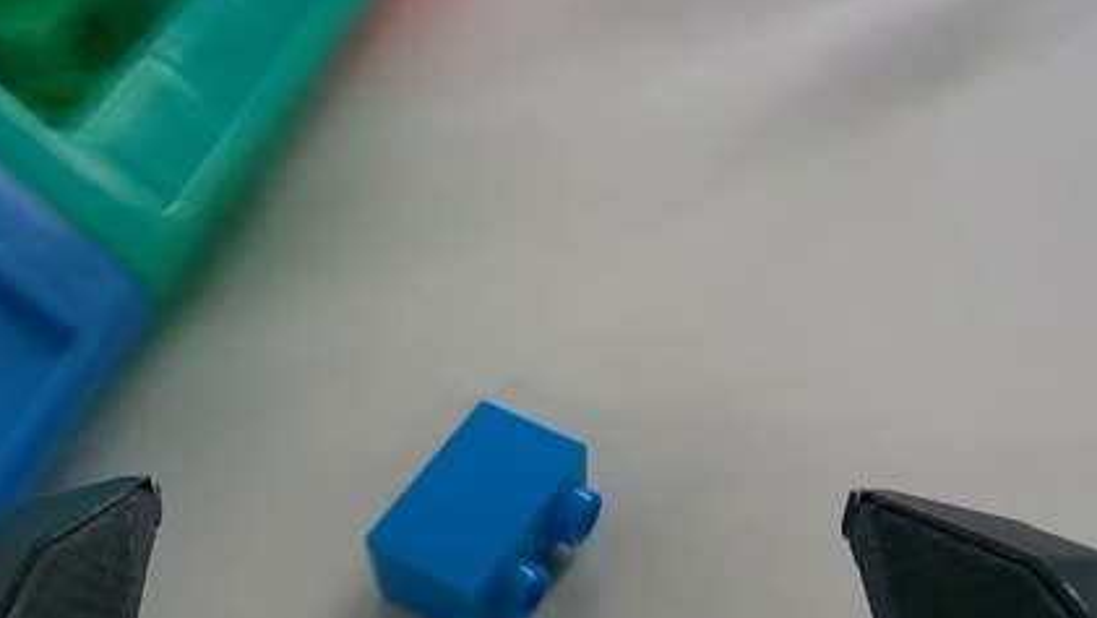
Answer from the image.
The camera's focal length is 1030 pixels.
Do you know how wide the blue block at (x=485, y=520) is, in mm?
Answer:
26
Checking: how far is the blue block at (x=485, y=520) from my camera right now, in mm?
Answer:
148
